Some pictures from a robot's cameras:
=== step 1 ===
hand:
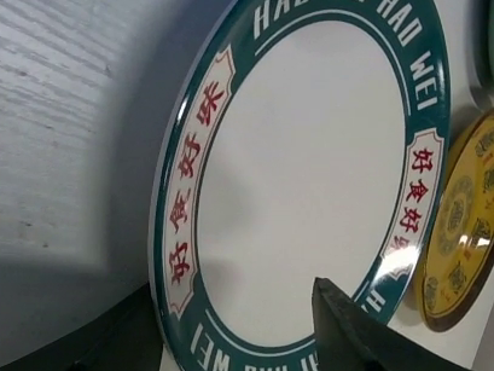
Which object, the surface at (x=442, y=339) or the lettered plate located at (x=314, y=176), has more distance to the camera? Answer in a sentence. That would be the surface at (x=442, y=339).
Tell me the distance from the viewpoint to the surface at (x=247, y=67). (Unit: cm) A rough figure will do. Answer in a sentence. It's roughly 15 centimetres from the lens.
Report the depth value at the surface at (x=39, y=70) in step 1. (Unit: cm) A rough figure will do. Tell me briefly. Roughly 11 centimetres from the viewpoint.
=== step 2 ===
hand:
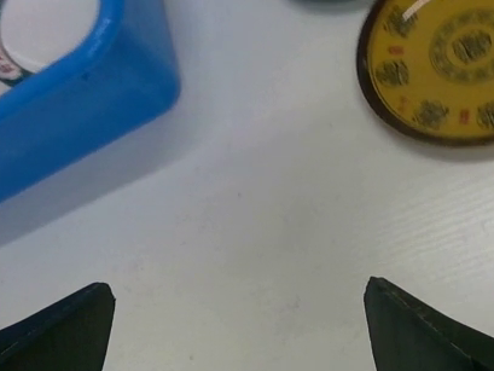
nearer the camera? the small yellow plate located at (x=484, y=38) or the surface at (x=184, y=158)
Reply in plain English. The small yellow plate located at (x=484, y=38), by the look of it.
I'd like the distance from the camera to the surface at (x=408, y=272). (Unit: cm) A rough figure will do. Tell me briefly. 30 centimetres, roughly.
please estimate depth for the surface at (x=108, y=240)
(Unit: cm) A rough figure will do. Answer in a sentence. Its depth is about 42 centimetres.
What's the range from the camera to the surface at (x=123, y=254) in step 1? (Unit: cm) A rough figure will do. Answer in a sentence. The depth is 14 centimetres.
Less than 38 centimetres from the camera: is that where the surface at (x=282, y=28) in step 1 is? yes
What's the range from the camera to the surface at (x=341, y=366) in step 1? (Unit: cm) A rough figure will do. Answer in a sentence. I'd estimate 9 centimetres.
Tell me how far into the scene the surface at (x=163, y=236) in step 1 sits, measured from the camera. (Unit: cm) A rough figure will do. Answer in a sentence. It's roughly 13 centimetres from the lens.
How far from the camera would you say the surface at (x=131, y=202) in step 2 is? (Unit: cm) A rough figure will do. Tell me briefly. 42 centimetres or so.
